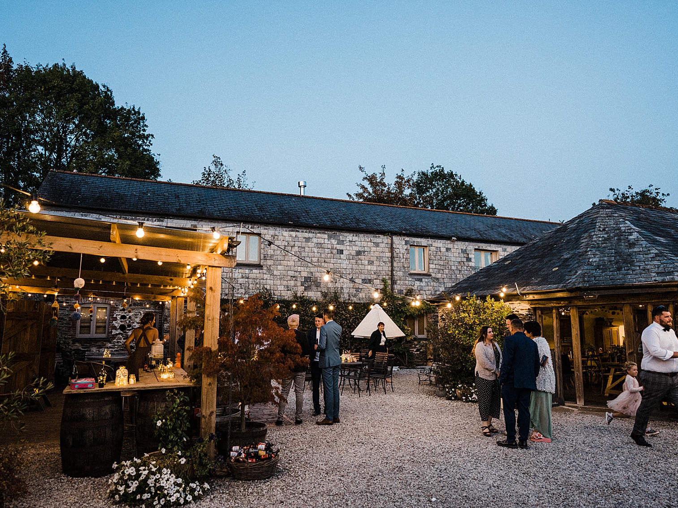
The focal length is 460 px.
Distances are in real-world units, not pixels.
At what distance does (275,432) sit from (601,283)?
6306mm

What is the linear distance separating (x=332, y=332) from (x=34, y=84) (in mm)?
25202

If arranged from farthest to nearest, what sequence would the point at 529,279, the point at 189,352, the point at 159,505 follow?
the point at 529,279 > the point at 189,352 > the point at 159,505

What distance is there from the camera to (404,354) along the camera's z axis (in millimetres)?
17512

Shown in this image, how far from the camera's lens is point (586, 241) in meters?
10.3

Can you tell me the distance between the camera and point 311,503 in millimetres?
4220

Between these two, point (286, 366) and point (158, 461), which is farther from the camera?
point (286, 366)

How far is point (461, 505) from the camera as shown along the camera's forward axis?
13.6ft

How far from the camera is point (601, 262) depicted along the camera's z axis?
912 cm

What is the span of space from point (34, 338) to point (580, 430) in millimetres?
10340

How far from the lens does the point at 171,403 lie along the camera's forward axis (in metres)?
5.06

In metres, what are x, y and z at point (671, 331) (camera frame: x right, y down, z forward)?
(4.16, 0.97, 5.67)

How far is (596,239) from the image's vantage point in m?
10.1

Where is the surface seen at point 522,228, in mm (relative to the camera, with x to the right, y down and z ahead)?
(8763, -1195, 21738)

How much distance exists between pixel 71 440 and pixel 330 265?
42.5 feet

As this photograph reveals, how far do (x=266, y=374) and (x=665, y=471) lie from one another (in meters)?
4.55

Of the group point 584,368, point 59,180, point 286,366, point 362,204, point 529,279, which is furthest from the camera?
point 362,204

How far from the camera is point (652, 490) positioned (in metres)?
4.42

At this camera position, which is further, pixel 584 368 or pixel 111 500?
pixel 584 368

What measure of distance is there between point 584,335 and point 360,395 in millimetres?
8902

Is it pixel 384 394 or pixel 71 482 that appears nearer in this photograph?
pixel 71 482

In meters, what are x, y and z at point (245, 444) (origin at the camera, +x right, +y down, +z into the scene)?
(-1.04, 2.12, 5.18)

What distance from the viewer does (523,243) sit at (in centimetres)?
2018
